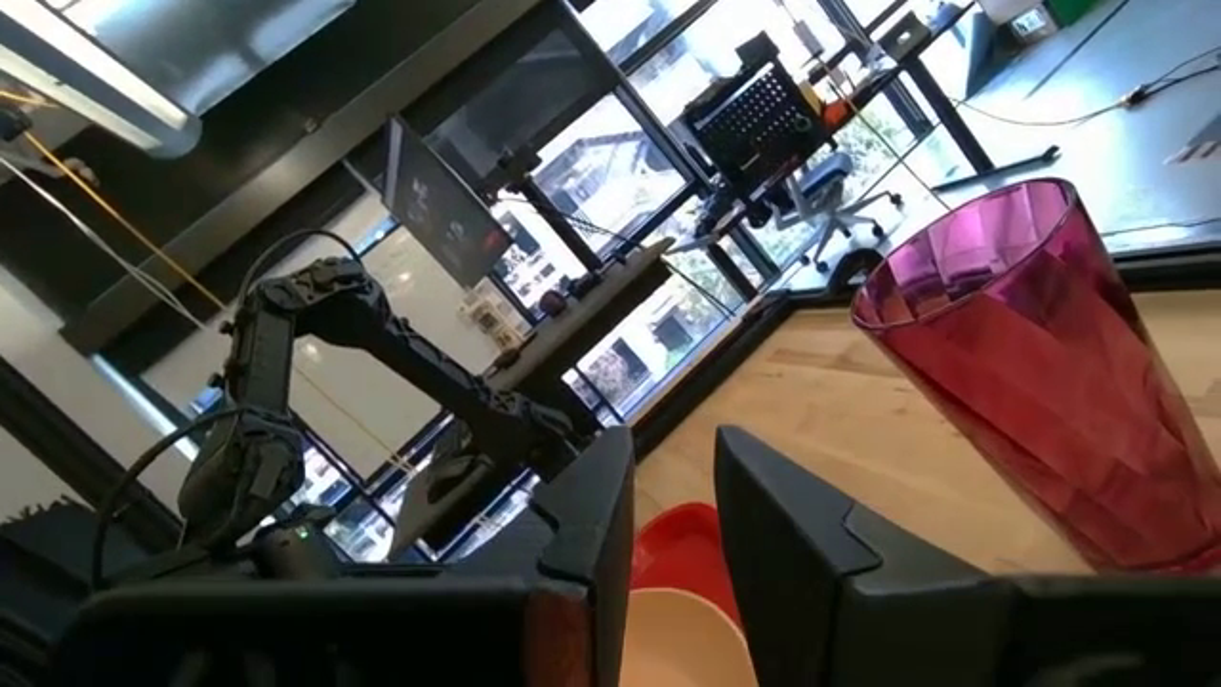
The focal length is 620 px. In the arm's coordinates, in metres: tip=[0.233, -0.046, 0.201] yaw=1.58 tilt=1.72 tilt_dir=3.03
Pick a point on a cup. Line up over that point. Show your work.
Cup: pixel (1033, 363)
Going straight down, the gripper lands: below the image
Gap right in the image ≈ 0.098 m
Gap up in the image ≈ 0.108 m
Image right, in the arm's axes = (cos(yaw), sin(yaw)) = (cos(1.58), sin(1.58)) = (-0.009, 1.000)
Image up, in the arm's axes = (-sin(yaw), cos(yaw)) = (-1.000, -0.009)
Move = gap right * image right + gap up * image up = 0.098 * (-0.009, 1.000) + 0.108 * (-1.000, -0.009) = (-0.109, 0.097) m
Goal = tip + move = (0.233, -0.046) + (-0.109, 0.097) = (0.124, 0.051) m
Distance to move = sqrt((-0.109)^2 + 0.097^2) = 0.146 m
Lined up to begin with (within 0.02 m)? 0.146 >= 0.02, so no
